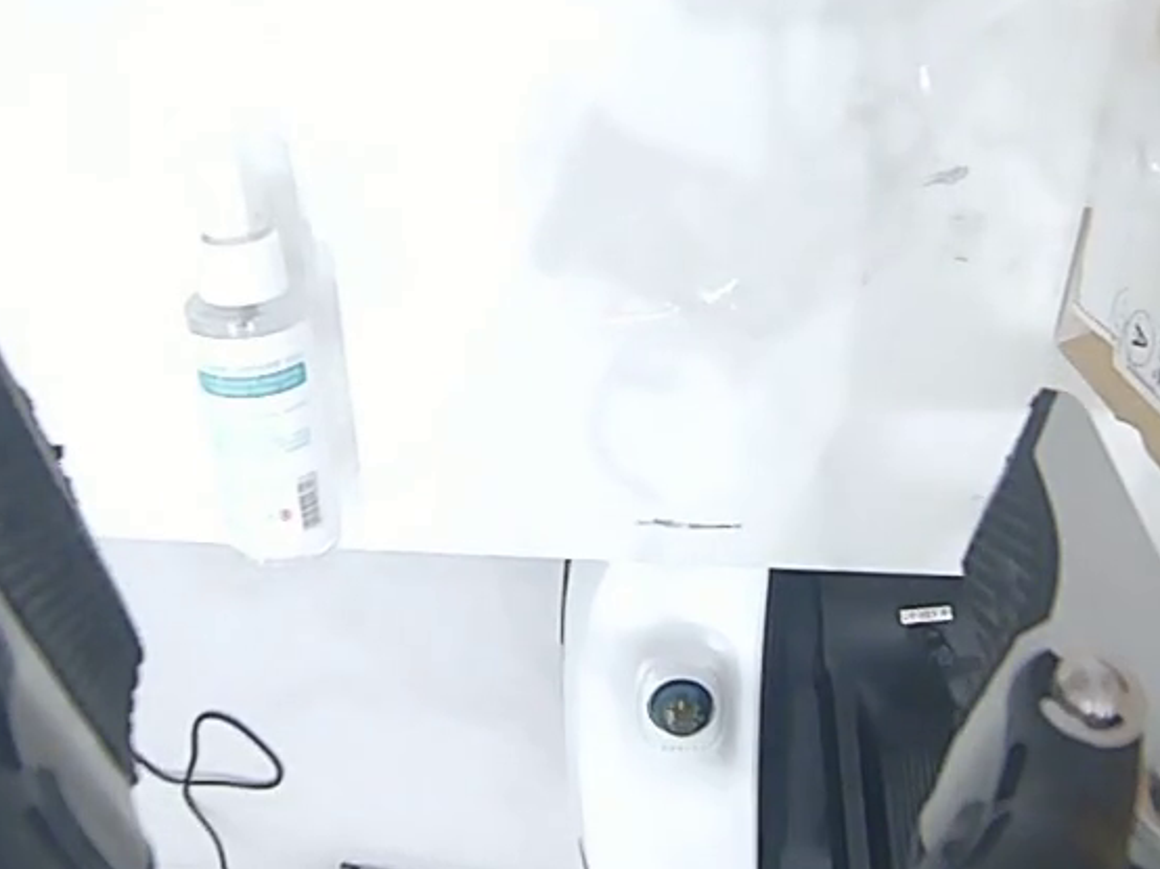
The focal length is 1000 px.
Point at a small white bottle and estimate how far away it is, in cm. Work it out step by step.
Location: (254, 344)
Opposite edges: (218, 164), (290, 556)
Apparent span = sqrt((290 - 218)^2 + (556 - 164)^2) = 399 px
Actual span ≈ 13.1 cm
Distance from the camera = focal length * actual span / apparent span = 1000 * 13.1 / 399 = 32.8 cm
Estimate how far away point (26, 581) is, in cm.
9.4
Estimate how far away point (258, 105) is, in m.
0.309
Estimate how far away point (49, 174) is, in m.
0.324
